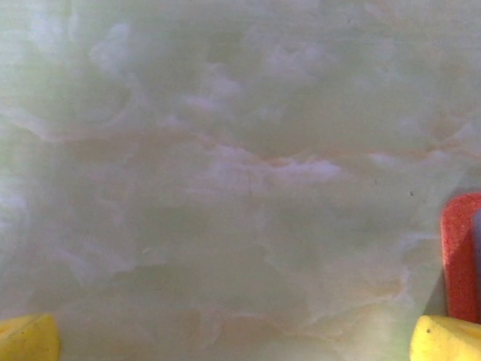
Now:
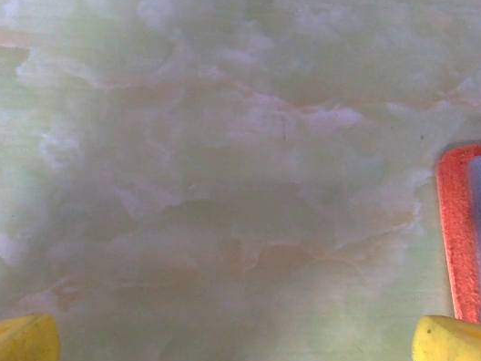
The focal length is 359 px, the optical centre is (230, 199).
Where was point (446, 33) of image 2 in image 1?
[442, 71]
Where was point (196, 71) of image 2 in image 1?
[152, 121]
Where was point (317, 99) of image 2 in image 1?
[289, 151]
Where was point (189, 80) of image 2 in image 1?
[144, 131]
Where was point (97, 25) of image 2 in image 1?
[47, 71]
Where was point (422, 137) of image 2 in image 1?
[412, 193]
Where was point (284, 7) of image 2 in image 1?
[252, 47]
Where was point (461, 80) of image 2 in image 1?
[459, 126]
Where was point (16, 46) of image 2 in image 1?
out of view
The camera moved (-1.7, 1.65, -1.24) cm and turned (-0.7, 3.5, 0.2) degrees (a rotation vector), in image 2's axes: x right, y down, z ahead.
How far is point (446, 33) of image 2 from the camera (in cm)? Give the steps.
Match in image 1: (442, 71)
Lens distortion: small
Corrected for the turn = (442, 71) rotated by (0.7, -3.5, -0.2) degrees = (414, 70)
Disparity in y = 70 - 33 = 37 px
Pixels from centre = 70 - 199 = -129 px
Depth = (focal length * move down - pixels from centre * move ahead) / disparity = (359 * 1.65 - (-129) * (-1.24)) / 37 = (592.35 - 159.96) / 37 = 432.39 / 37 = 11.7 cm
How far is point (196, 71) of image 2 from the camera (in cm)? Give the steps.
Match in image 1: (152, 121)
Lens distortion: small
Corrected for the turn = (152, 121) rotated by (0.7, -3.5, -0.2) degrees = (128, 115)
Disparity in x = 128 - 196 = -68 px
Pixels from centre = 128 - 230 = -102 px
Depth = (focal length * move right - pixels from centre * move ahead) / disparity = (359 * (-1.7) - (-102) * (-1.24)) / (-68) = (-610.3 - 126.48) / (-68) = -736.78 / (-68) = 10.8 cm
